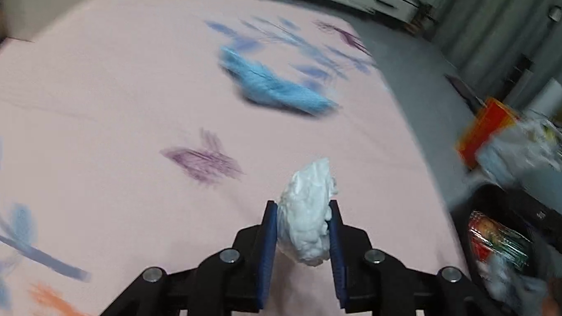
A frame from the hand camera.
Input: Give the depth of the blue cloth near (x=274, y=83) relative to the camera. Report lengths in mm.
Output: The camera is 253 mm from the blue cloth near (x=274, y=83).
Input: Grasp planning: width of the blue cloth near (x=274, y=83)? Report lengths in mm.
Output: I'd say 34 mm.
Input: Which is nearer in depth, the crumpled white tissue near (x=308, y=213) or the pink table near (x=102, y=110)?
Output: The crumpled white tissue is closest.
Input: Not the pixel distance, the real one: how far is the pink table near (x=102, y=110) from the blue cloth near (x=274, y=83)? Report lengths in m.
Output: They're about 0.179 m apart.
